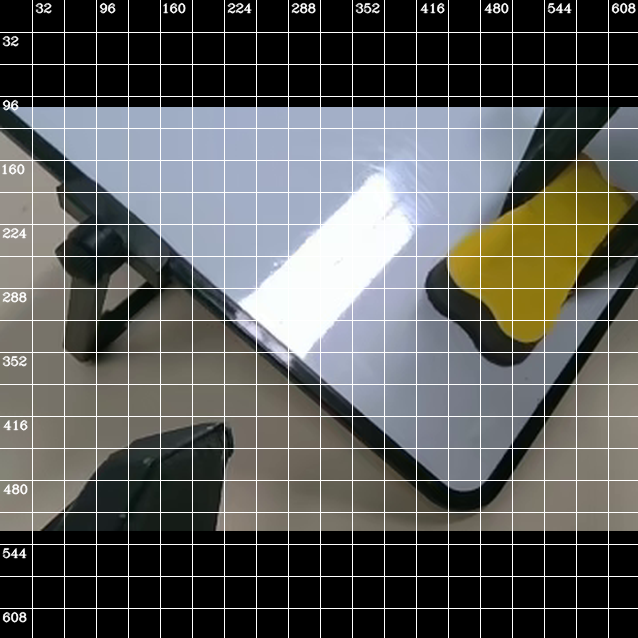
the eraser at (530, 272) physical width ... 2.9cm
